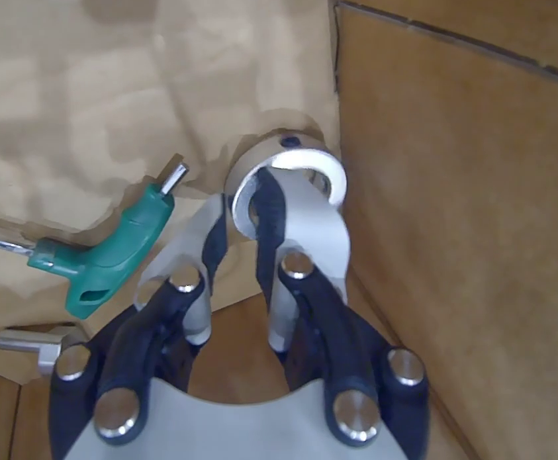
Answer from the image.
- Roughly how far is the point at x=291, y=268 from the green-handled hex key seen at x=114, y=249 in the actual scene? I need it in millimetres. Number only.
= 77
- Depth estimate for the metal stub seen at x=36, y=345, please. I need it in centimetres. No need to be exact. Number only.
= 15
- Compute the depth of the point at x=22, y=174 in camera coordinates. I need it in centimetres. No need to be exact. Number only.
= 10
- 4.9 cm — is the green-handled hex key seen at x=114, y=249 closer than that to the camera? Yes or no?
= No.
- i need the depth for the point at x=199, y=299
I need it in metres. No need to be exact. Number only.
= 0.08
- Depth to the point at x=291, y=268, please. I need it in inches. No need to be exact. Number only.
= 3
